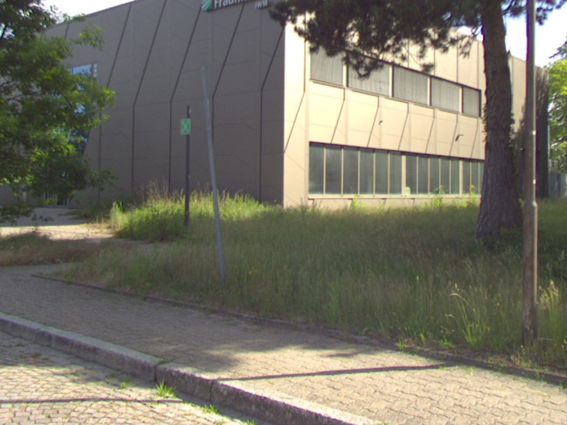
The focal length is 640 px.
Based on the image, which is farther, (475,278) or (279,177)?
(279,177)

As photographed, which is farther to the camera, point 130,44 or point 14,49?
point 130,44

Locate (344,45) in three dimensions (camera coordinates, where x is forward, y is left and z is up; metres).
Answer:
(11.29, -1.09, 2.92)

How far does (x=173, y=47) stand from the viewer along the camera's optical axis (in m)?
28.0

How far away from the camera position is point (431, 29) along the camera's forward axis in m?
9.95

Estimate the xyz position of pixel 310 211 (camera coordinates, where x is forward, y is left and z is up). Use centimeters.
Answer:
(2312, -97, 6)

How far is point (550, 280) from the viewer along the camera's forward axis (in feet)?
28.7

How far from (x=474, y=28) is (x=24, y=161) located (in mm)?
9543

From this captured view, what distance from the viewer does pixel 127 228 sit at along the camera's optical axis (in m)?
18.9

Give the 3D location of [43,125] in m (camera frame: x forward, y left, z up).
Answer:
(12.65, 4.80, 1.70)

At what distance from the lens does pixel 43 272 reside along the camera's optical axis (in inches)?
422

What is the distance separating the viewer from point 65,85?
12.8m

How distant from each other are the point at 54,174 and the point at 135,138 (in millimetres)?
16301

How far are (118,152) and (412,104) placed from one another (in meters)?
14.5

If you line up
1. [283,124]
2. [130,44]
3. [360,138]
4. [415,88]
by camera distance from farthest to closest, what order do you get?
1. [415,88]
2. [130,44]
3. [360,138]
4. [283,124]

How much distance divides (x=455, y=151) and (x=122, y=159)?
1762 centimetres

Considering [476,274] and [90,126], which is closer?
[476,274]

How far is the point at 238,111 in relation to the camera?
1004 inches

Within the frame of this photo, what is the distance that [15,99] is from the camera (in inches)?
526

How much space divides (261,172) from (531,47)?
19653 mm

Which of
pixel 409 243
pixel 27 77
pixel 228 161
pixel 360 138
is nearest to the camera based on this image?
pixel 27 77

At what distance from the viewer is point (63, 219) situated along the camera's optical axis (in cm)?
2697

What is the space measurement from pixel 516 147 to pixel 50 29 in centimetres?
1135
